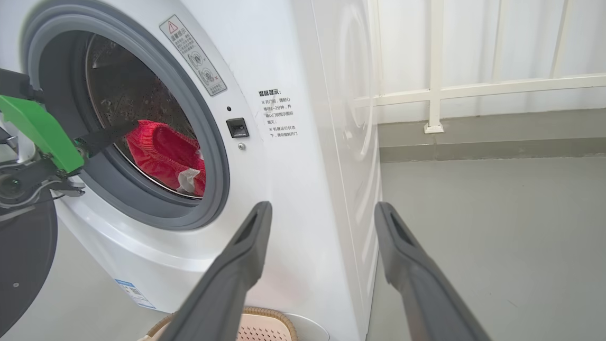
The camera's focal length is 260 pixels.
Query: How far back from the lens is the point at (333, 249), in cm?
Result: roughly 30.7 cm
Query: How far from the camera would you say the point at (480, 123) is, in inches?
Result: roughly 37.9 in
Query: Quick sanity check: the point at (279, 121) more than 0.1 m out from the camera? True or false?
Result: true
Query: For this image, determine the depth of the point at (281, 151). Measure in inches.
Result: roughly 10.1 in
